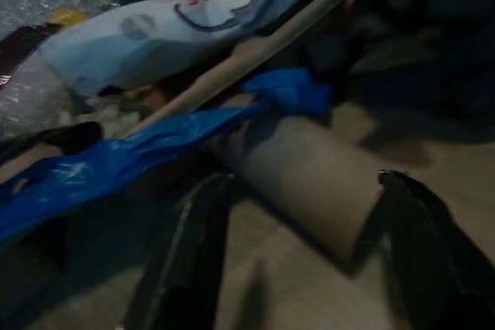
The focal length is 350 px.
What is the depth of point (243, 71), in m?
0.154
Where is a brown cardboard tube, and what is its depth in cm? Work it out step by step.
Location: (311, 175)
Opposite edges: (278, 208), (337, 137)
Span in the image = sqrt((337 - 278)^2 + (208 - 137)^2) = 92 px
Actual span ≈ 3.6 cm
Distance = focal length * actual span / span in the image = 350 * 3.6 / 92 = 13.7 cm
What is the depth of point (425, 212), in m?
0.079
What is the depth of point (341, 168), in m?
0.124
